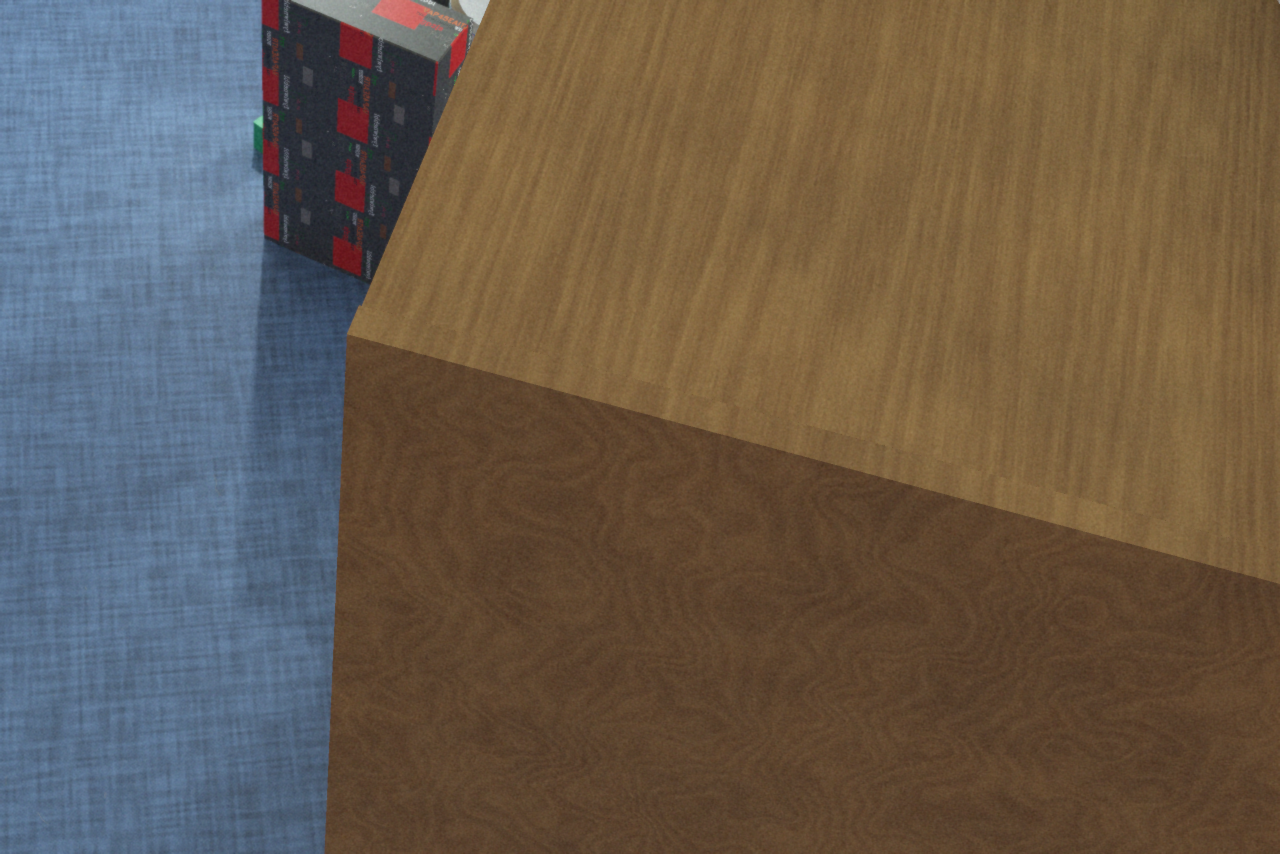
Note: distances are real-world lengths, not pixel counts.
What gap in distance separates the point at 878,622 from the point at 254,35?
83.7cm

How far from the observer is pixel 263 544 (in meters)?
0.959

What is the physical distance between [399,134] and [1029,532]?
62.0 centimetres

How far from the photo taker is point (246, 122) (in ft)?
3.717

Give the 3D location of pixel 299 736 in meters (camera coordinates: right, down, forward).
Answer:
(-0.161, 0.147, 0.898)

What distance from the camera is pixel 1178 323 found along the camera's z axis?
1.479 feet

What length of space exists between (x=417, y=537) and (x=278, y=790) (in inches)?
17.81

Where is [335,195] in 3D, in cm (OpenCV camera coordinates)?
(-16.5, -12.5, 102.6)

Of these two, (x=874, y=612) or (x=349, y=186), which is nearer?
(x=874, y=612)

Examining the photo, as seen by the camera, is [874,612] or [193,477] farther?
[193,477]

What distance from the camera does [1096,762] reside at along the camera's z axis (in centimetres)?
47.8

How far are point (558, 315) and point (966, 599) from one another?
114 mm

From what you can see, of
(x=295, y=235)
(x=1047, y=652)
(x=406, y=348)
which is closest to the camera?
(x=406, y=348)

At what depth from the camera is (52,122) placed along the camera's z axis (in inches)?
43.68

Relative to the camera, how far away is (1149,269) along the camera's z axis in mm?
460

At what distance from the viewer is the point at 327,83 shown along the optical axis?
3.167 feet

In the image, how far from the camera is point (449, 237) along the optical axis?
1.419ft
